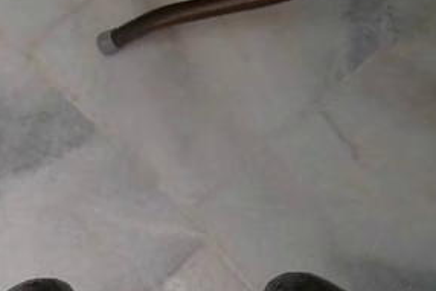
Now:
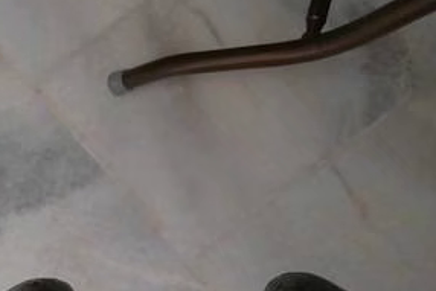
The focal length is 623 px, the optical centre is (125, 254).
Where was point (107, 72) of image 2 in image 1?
[96, 33]
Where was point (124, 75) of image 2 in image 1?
[112, 33]
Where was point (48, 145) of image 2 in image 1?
[41, 107]
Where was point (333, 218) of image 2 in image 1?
[325, 161]
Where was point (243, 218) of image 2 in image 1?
[237, 166]
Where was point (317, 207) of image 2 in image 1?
[310, 151]
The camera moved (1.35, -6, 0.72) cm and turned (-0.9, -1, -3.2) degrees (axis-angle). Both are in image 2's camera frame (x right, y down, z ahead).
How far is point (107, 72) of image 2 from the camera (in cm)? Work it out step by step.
Same point in image 1: (96, 33)
Lens distortion: small
Without the rotation = (96, 33) rotated by (0.9, 1, 3.2) degrees = (119, 21)
Parallax in y = 21 - 72 = -51 px
Pixels from centre = 21 - 254 = -233 px
Depth = (focal length * move down - pixels from centre * move ahead) / parallax = (623 * (-6) - (-233) * 0.72) / (-51) = (-3738 - (-167.76)) / (-51) = -3570.24 / (-51) = 70.0 cm
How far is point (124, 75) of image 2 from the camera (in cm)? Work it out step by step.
Same point in image 1: (112, 33)
Lens distortion: small
Without the rotation = (112, 33) rotated by (0.9, 1, 3.2) degrees = (136, 22)
Parallax in y = 22 - 75 = -53 px
Pixels from centre = 22 - 254 = -232 px
Depth = (focal length * move down - pixels from centre * move ahead) / parallax = (623 * (-6) - (-232) * 0.72) / (-53) = (-3738 - (-167.04)) / (-53) = -3570.96 / (-53) = 67.4 cm
